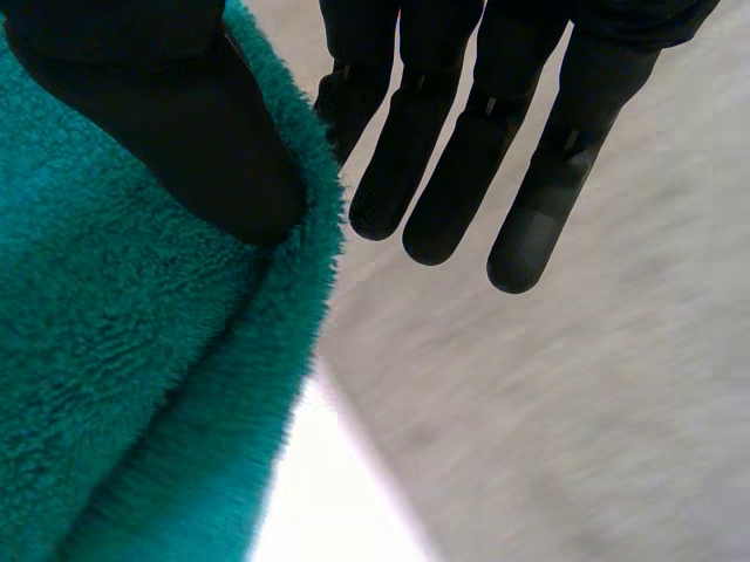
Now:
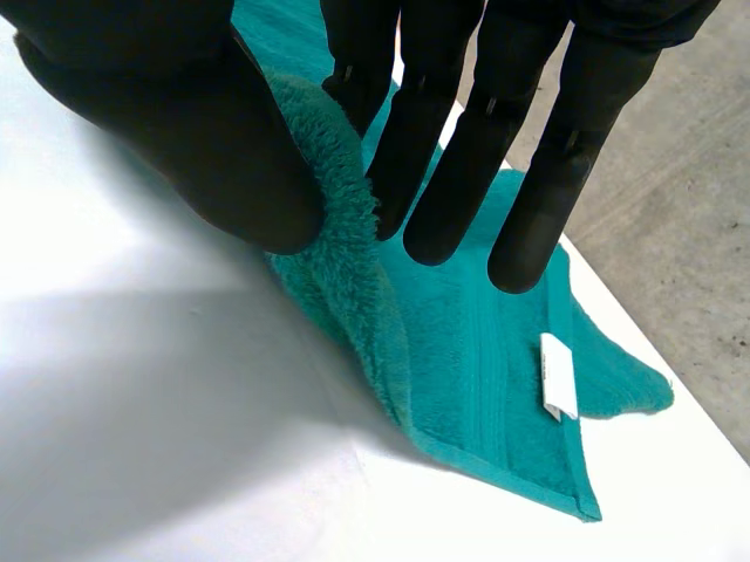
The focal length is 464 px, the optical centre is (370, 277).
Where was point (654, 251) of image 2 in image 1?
[359, 343]
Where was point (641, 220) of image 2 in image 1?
[350, 312]
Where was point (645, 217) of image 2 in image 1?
[352, 309]
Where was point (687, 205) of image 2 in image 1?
[385, 300]
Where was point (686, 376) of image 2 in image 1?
[383, 469]
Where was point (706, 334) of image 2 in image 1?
[399, 426]
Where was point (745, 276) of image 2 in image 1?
[428, 371]
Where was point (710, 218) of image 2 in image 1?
[403, 314]
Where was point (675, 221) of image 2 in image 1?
[376, 315]
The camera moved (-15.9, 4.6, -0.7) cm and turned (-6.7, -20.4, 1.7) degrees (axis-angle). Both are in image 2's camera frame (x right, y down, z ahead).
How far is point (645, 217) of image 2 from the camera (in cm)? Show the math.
Match in image 1: (352, 309)
Lens distortion: small
Corrected for the turn = (352, 309) rotated by (6.7, 20.4, -1.7) degrees = (523, 252)
Shift in x = 523 - 645 = -122 px
Pixels from centre = 523 - 370 = 153 px
Depth = (focal length × move right - pixels from centre × move ahead) / shift = (464 × (-15.9) - 153 × (-0.7)) / (-122) = (-7377.6 - (-107.1)) / (-122) = -7270.5 / (-122) = 59.6 cm
